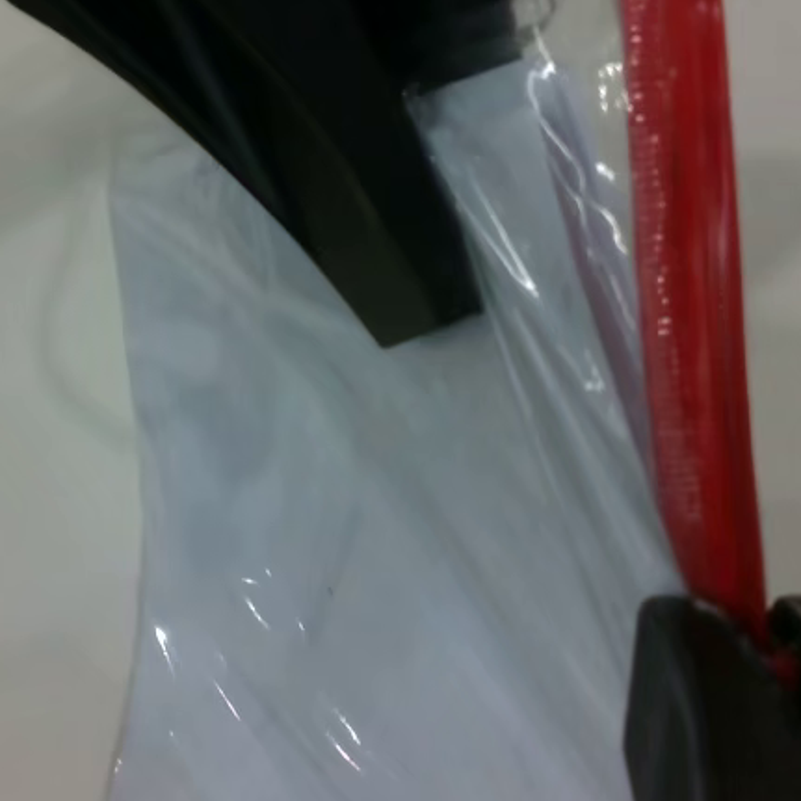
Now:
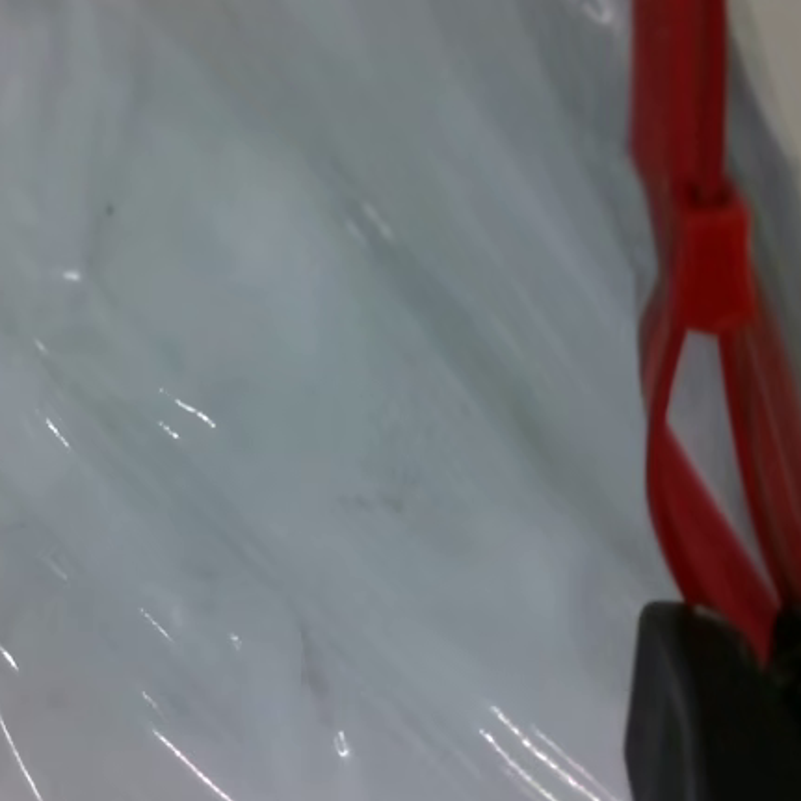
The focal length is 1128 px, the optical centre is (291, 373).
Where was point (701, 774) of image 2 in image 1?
on the gripper
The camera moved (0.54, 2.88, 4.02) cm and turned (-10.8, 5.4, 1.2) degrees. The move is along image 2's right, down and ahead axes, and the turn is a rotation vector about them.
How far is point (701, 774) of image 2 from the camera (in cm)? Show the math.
Match in image 1: it moves with the camera, so can't triangulate
Estimated depth ≈ 9.1 cm
